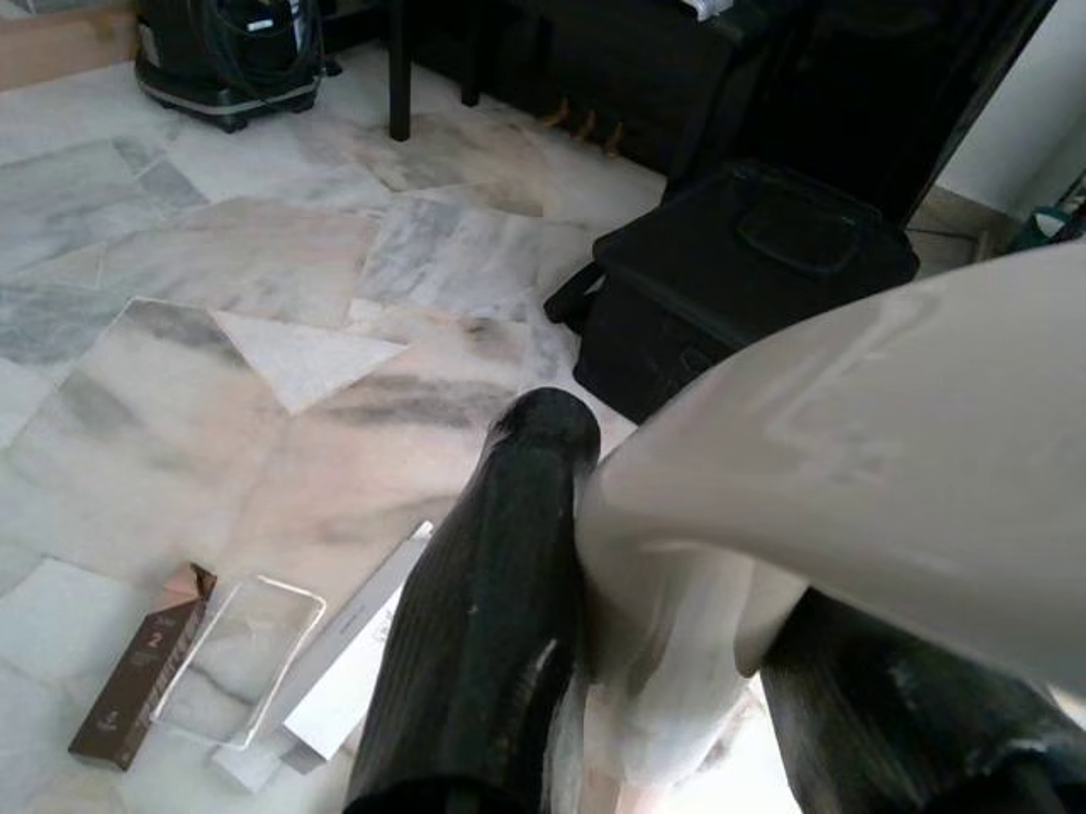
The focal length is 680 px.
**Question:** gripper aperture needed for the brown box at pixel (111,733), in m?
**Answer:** 0.053 metres or so.

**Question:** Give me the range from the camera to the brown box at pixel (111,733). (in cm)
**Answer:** About 63.5 centimetres from the camera.

